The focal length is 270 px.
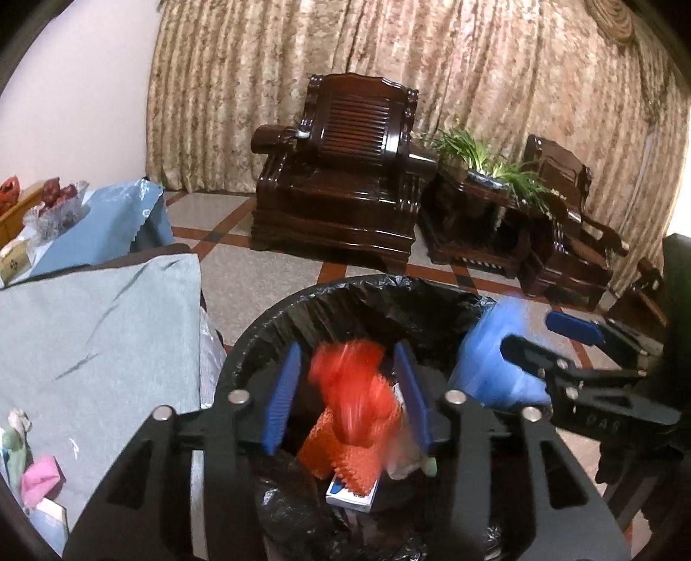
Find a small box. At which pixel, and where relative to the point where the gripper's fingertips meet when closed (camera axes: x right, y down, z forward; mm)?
[350, 496], offset (3, 209, 101)

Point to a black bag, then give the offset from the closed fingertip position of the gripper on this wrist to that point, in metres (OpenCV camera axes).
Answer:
[389,285], offset (0.055, -0.033, 0.216)

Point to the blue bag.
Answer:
(488, 367)

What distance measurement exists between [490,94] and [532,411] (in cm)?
206.1

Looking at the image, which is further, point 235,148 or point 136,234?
point 235,148

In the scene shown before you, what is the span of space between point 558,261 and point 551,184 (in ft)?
2.090

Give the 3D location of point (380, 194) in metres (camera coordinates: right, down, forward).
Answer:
(0.157, -0.425, 1.217)

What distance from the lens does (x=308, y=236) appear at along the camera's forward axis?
4.061ft

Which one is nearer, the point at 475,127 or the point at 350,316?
the point at 350,316

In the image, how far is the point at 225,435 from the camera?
0.058m

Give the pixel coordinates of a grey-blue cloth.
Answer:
(87,337)

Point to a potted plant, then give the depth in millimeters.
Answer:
[511,177], 1238 millimeters

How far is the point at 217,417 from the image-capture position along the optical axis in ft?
0.214

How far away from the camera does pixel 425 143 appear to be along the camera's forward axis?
153.9 cm

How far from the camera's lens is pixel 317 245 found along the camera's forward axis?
1268mm

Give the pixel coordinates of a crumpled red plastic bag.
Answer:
[350, 393]

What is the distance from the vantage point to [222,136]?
1689 mm

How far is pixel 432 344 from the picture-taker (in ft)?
1.163

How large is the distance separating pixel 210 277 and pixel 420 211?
142.7 cm

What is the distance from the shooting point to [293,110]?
1.571 meters

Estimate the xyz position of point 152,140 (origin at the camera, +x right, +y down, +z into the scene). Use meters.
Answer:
(-1.747, -1.279, 1.635)

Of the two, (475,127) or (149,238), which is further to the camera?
(475,127)

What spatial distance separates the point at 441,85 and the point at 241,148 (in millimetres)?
1543
